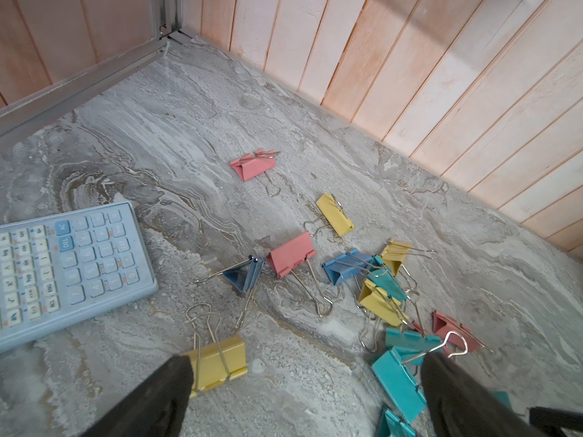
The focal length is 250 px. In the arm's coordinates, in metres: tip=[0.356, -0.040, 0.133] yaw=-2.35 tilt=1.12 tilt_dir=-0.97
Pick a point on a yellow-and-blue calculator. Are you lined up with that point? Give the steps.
Yellow-and-blue calculator: pixel (49, 273)
Going straight down, the gripper lands at: (249, 384)
Error right in the image ≈ -0.144 m
Error up in the image ≈ 0.055 m
Image right, in the arm's axes = (cos(yaw), sin(yaw)) = (cos(-2.35), sin(-2.35)) = (-0.703, -0.711)
Image up, in the arm's axes = (-sin(yaw), cos(yaw)) = (0.711, -0.703)
Move = error right × image right + error up × image up = -0.144 × (-0.703, -0.711) + 0.055 × (0.711, -0.703) = (0.140, 0.064) m
New position = tip + move = (0.356, -0.040) + (0.140, 0.064) = (0.496, 0.024) m
Length of the move = √(0.140² + 0.064²) = 0.154 m
Lined up (within 0.02 m)? 0.154 ≥ 0.02, so no
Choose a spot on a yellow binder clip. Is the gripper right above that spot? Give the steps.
Yellow binder clip: pixel (220, 363)
Going straight down, the gripper lands at: (249, 384)
Error right in the image ≈ -0.025 m
Error up in the image ≈ 0.011 m
Image right, in the arm's axes = (cos(yaw), sin(yaw)) = (cos(-2.35), sin(-2.35)) = (-0.703, -0.711)
Image up, in the arm's axes = (-sin(yaw), cos(yaw)) = (0.711, -0.703)
Move = error right × image right + error up × image up = -0.025 × (-0.703, -0.711) + 0.011 × (0.711, -0.703) = (0.025, 0.010) m
New position = tip + move = (0.356, -0.040) + (0.025, 0.010) = (0.381, -0.030) m
Length of the move = √(0.025² + 0.010²) = 0.027 m
Lined up (within 0.02 m)? 0.027 ≥ 0.02, so no
